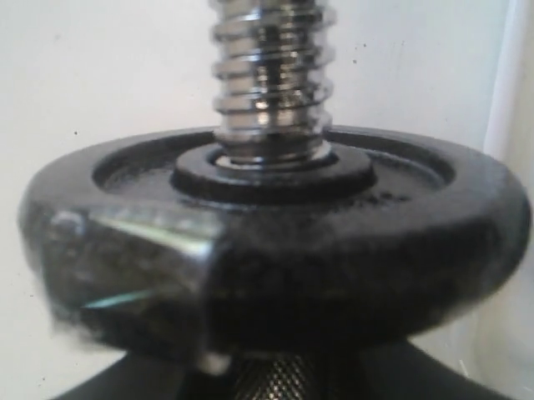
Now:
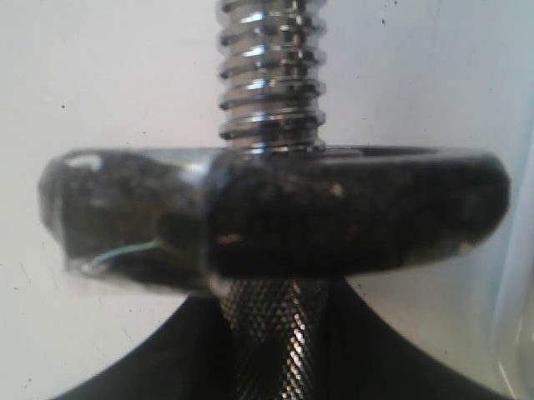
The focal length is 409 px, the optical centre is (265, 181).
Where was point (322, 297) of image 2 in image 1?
on the gripper
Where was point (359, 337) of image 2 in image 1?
on the gripper
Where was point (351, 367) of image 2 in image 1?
on the gripper
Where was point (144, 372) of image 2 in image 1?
on the gripper
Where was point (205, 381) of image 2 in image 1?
on the gripper
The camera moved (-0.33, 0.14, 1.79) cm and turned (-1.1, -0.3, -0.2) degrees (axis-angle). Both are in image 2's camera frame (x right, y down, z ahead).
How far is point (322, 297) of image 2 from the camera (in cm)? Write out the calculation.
Match in image 1: it moves with the camera, so can't triangulate
Depth ≈ 9.0 cm
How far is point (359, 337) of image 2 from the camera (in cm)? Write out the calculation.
Match in image 1: it moves with the camera, so can't triangulate
Depth ≈ 7.7 cm
